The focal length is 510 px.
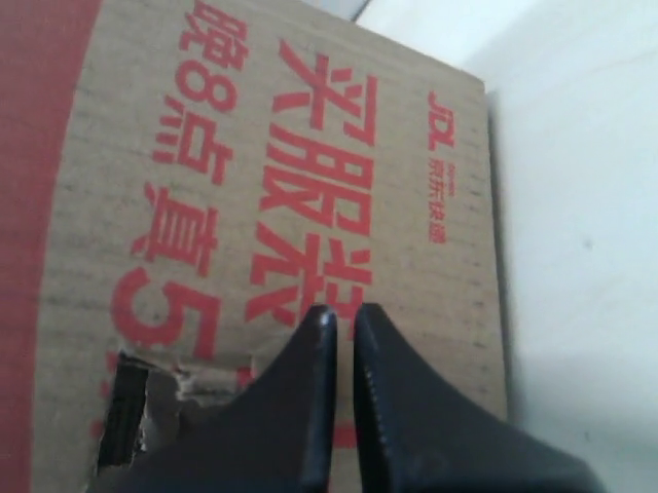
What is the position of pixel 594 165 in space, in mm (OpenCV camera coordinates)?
(78, -19, 150)

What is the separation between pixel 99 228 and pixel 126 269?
0.035 ft

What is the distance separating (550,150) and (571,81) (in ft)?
0.078

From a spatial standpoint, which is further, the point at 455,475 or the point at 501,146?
the point at 501,146

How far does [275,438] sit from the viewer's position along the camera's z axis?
62 mm

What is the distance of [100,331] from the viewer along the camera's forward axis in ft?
0.342

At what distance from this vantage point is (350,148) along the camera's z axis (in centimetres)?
14.8

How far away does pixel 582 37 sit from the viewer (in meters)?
0.168

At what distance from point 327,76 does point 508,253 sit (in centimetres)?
8.2

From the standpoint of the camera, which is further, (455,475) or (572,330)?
(572,330)

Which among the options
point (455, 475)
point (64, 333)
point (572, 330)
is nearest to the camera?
point (455, 475)

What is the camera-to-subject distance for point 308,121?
145 millimetres

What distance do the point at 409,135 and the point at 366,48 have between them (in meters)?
0.032

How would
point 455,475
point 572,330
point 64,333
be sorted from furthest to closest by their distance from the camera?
point 572,330, point 64,333, point 455,475

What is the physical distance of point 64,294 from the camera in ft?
0.340

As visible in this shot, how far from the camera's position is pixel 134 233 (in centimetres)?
11.3

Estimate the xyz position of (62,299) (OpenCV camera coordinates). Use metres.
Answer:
(-0.054, 0.014, 0.103)

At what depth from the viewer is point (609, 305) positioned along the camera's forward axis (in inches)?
5.27

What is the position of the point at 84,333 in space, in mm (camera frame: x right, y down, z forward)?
(-49, 21, 103)

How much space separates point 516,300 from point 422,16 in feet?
0.595

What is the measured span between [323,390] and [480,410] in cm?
2.4

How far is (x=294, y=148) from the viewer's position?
5.49 inches

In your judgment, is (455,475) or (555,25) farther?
(555,25)
